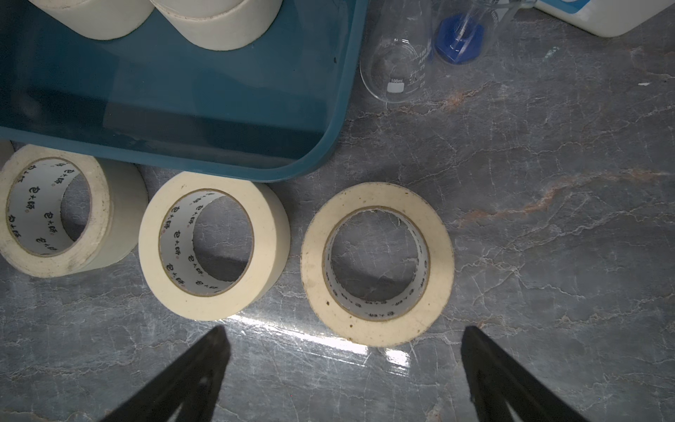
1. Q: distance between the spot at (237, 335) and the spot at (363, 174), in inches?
Approximately 7.2 in.
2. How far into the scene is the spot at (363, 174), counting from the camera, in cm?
The camera is 22.0 cm from the spot at (363, 174).
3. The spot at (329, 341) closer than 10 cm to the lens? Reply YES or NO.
NO.
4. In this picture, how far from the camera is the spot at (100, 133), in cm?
Roughly 24.1 cm.
